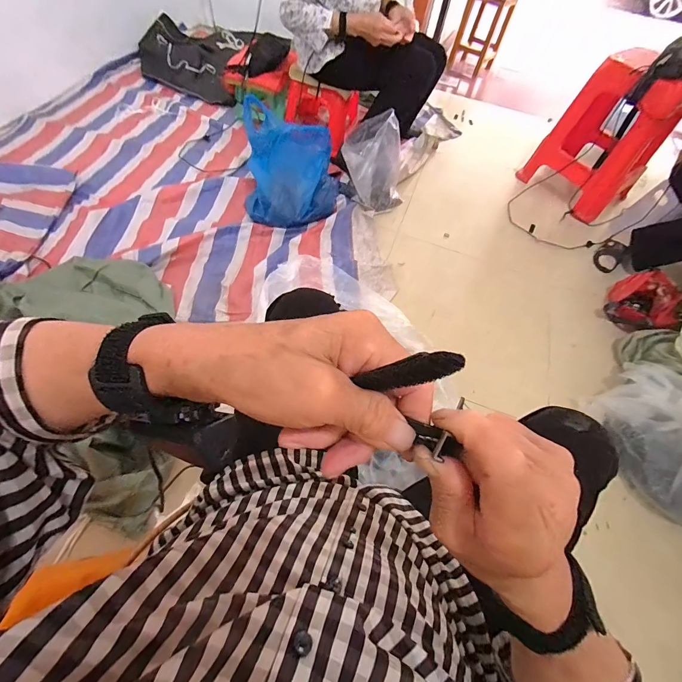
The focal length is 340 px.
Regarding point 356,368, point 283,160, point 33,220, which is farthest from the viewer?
point 33,220

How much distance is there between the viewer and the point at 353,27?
1.190 m

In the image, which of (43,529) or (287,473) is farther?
(287,473)

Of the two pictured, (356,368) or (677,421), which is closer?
(356,368)

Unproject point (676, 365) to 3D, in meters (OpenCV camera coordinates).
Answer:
(1.009, 0.073, 1.035)

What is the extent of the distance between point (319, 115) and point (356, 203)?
0.710m

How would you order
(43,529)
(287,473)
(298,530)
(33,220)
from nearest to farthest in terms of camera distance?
(43,529)
(298,530)
(287,473)
(33,220)

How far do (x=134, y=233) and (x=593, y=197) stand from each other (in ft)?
6.311

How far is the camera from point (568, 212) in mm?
1600

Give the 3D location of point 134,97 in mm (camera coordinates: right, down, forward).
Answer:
(-1062, -1249, 1769)

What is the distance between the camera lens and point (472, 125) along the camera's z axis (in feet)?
6.573

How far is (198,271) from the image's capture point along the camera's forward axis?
3.960 feet

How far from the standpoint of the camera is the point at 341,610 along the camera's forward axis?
22.1cm

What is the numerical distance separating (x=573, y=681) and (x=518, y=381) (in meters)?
0.891

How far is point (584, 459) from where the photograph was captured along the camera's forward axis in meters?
0.452

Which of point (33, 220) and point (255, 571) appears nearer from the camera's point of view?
point (255, 571)

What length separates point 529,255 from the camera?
1.433m

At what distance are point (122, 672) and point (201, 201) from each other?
144.8 centimetres

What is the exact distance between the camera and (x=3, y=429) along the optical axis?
0.671 feet

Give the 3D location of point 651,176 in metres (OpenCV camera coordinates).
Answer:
(1.615, -0.855, 1.792)

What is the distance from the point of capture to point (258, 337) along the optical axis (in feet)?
0.507

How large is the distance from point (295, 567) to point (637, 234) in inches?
70.66

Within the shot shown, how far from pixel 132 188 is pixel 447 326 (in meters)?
1.400
